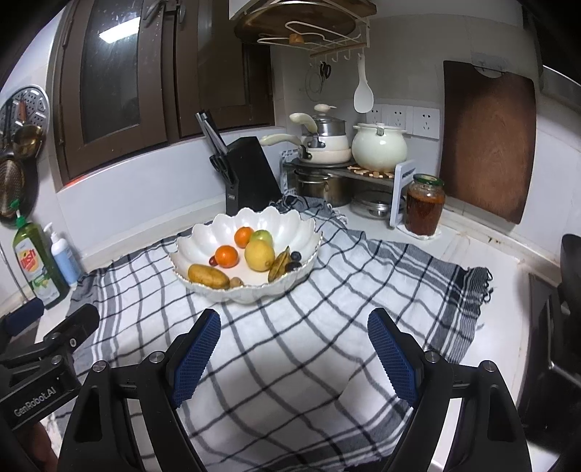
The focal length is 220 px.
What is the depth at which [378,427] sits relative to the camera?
0.579 feet

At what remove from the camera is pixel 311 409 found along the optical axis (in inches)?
8.04

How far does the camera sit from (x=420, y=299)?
326 millimetres

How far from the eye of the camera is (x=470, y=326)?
0.842 ft

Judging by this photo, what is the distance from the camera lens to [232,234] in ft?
1.654

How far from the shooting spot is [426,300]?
1.059ft

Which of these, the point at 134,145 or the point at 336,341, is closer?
the point at 336,341

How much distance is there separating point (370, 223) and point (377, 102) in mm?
400

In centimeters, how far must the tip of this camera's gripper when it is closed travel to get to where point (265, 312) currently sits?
22.1

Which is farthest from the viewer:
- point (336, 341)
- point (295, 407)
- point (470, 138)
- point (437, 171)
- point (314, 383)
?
point (437, 171)

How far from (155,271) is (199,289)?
0.225 m

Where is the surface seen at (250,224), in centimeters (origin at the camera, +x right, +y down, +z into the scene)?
(-10.1, -6.0, 51.5)

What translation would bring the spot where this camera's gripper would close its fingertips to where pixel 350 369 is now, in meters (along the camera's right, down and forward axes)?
(0.069, 0.112, 0.113)

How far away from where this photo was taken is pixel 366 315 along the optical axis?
1.037 feet

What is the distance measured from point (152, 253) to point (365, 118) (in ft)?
2.516

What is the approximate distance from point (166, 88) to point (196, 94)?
0.105 m

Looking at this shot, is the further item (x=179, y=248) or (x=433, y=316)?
(x=179, y=248)

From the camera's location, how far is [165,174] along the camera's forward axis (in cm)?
53.4

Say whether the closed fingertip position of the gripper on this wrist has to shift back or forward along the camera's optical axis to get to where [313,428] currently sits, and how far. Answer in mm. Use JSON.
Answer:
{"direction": "forward", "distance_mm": 57}

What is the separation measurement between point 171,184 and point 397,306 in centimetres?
63.4

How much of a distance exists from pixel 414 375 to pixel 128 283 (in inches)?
21.24

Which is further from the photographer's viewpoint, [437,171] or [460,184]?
[437,171]

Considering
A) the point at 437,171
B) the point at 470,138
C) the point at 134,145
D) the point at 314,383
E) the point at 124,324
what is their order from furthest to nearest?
the point at 437,171, the point at 134,145, the point at 470,138, the point at 124,324, the point at 314,383

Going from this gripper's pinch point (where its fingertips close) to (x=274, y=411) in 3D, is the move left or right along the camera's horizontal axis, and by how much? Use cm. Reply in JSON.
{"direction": "left", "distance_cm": 2.3}

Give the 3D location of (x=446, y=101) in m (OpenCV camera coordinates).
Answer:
(0.400, -0.391, 0.388)

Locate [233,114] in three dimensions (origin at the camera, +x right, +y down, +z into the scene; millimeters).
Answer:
(-206, -463, 645)

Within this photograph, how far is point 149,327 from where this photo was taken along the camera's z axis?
30.4 centimetres
